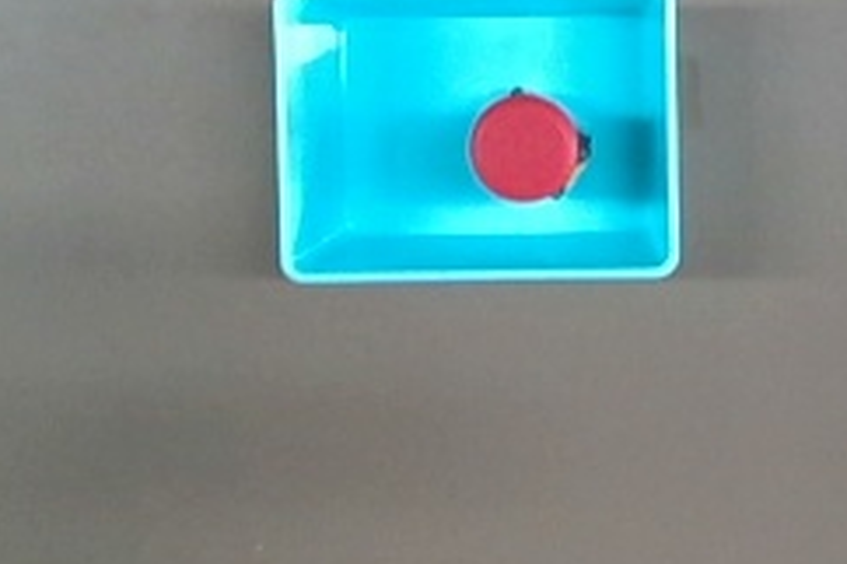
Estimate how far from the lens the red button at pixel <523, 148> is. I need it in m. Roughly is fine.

About 0.48m.

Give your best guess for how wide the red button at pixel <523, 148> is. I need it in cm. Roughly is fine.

About 4cm.

